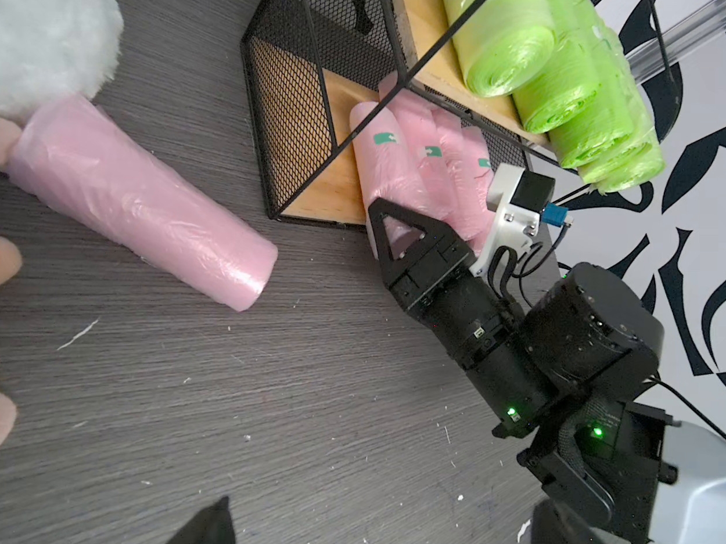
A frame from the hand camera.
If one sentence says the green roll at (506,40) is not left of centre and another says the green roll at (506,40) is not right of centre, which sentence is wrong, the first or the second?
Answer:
the second
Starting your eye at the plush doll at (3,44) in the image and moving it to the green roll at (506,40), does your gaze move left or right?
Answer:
right
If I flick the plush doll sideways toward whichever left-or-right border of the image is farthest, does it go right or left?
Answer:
right
